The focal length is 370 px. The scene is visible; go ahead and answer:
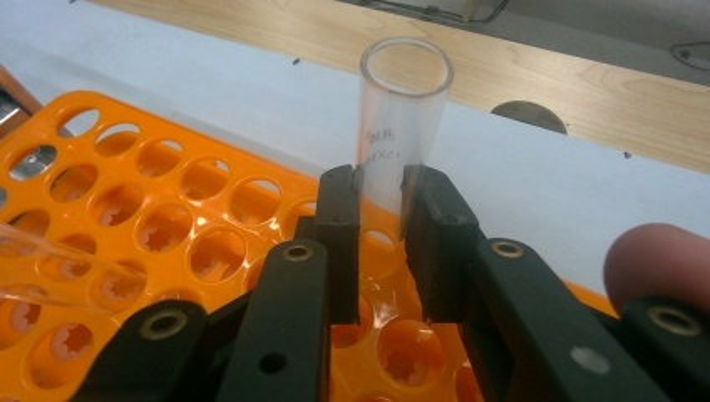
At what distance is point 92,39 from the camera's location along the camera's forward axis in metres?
0.259

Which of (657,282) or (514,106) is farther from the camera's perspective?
(514,106)

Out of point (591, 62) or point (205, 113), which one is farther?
point (591, 62)

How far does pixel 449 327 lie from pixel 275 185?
0.251ft

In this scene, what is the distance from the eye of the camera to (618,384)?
0.150ft

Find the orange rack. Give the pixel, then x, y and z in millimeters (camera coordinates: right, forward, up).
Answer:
[166, 208], at (-66, 128, -3)

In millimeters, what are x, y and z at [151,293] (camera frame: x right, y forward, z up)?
(-63, 112, -29)

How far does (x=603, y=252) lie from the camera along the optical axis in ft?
0.548

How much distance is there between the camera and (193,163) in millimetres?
137

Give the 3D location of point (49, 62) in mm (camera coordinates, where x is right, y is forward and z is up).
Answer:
(-209, 247, 94)

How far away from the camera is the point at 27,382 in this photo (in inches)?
3.94

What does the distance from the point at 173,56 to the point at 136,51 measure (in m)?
0.029

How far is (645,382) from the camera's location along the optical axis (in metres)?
0.046

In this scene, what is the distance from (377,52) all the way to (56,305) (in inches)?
4.74

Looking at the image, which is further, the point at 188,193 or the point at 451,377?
the point at 188,193

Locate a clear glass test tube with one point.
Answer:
(401,118)

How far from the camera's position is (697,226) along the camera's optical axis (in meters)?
0.172

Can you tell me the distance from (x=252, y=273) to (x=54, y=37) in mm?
277

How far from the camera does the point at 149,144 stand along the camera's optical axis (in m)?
0.143
